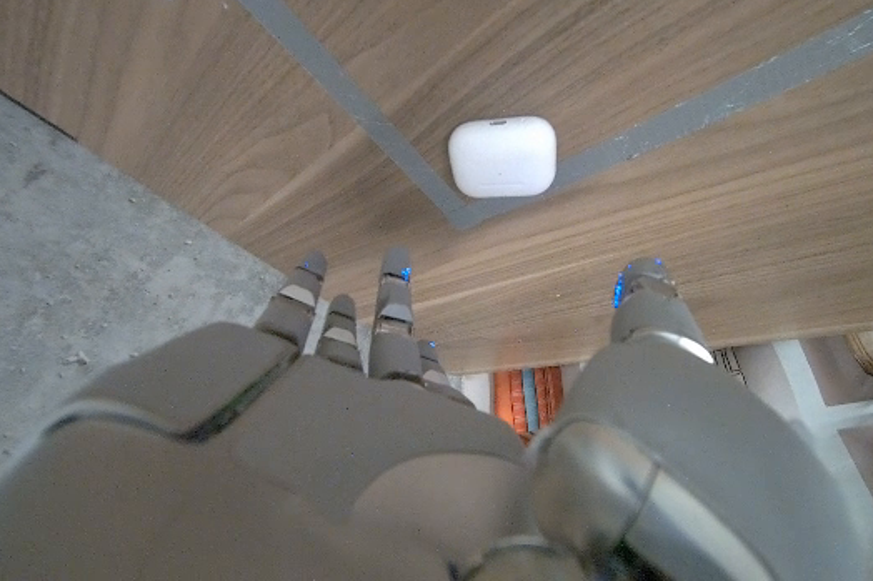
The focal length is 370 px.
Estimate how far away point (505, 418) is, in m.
0.483
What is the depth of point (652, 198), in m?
0.229
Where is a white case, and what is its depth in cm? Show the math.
Position in the image: (503, 148)
Edges: (450, 159), (555, 155)
Span in the image = √((555 − 450)² + (159 − 155)²) = 105 px
Physical span ≈ 5.7 cm
Depth = focal length × physical span ÷ span in the image = 370 × 5.7 ÷ 105 = 20.1 cm
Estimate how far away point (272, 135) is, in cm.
24.5
